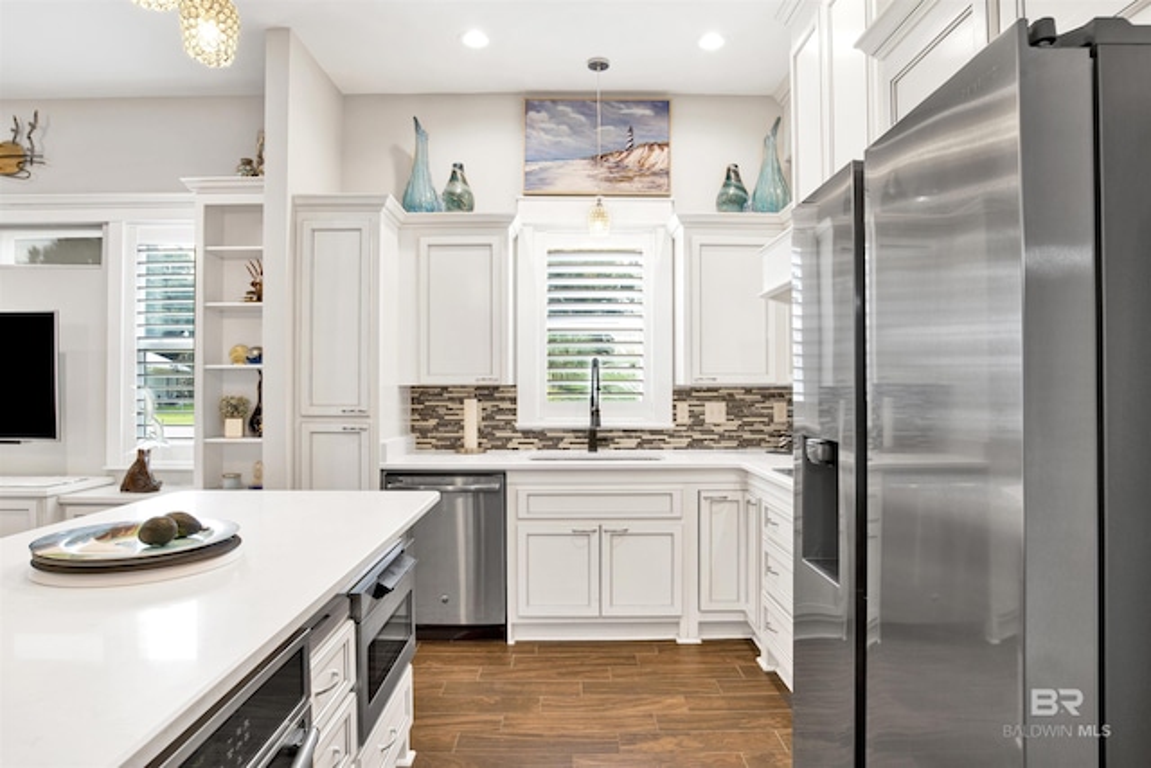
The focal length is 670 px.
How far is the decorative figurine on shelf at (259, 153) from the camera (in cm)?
374.6
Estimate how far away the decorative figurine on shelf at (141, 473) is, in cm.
378.3
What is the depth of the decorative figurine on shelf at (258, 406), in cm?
360.9
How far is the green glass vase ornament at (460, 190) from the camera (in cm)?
391.8
